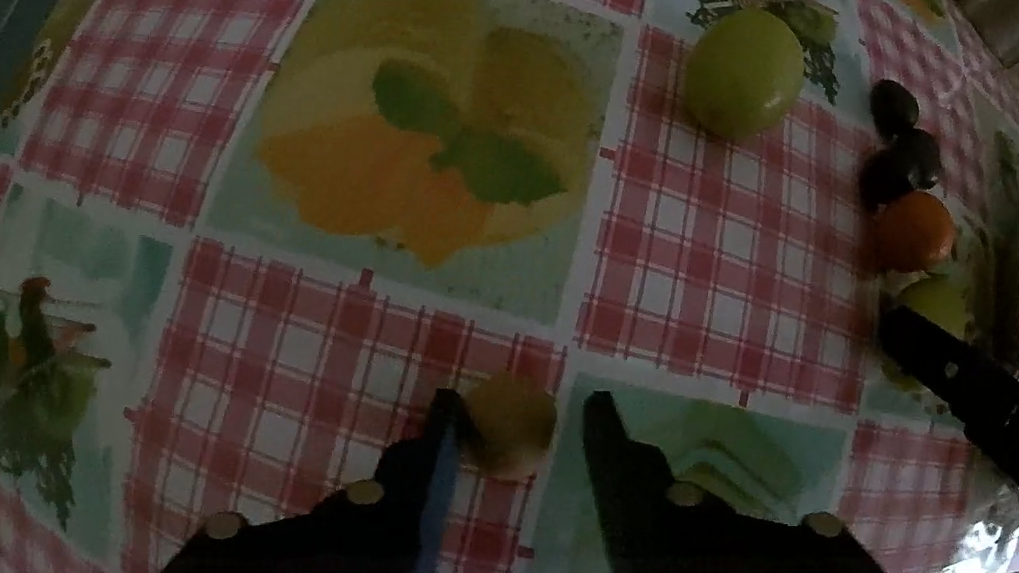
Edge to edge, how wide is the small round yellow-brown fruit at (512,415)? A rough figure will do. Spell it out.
Two centimetres.
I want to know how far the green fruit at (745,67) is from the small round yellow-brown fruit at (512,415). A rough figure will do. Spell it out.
Twelve centimetres.
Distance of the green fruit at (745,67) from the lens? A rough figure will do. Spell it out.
Thirteen centimetres.
